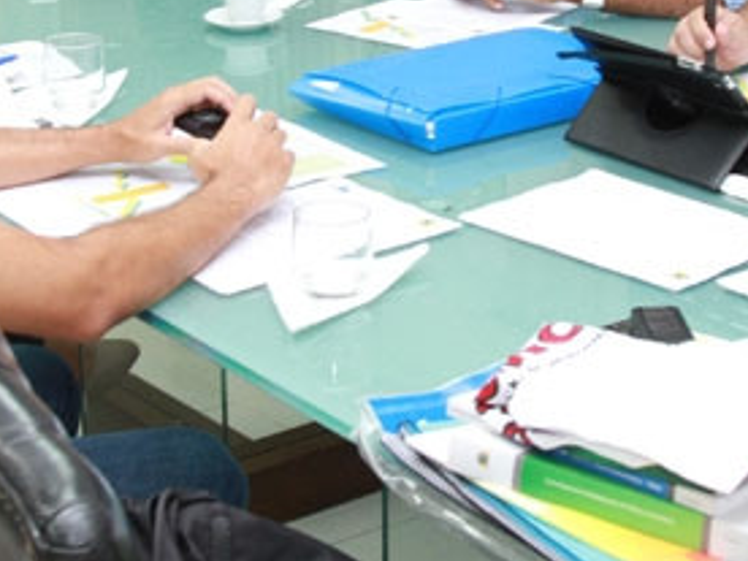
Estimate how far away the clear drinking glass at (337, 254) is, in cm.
178.2
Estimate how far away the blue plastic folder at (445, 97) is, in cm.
232.4
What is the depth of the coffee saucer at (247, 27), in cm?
277.5
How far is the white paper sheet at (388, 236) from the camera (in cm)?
194.2
